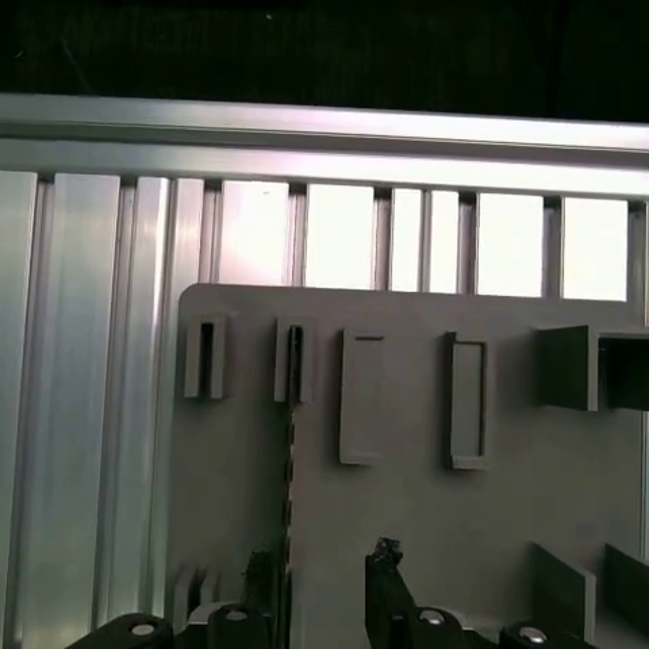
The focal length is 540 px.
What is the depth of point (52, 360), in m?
0.245
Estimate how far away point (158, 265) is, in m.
0.247
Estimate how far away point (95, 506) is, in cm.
24.2
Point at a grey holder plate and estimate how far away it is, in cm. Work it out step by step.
Location: (433, 445)
Edges: (174, 466), (642, 471)
Size in the image = √((642 - 174)² + (471 - 466)²) = 468 px
True size ≈ 20.8 cm
Distance = focal length · true size / size in the image = 540 · 20.8 / 468 = 24.0 cm
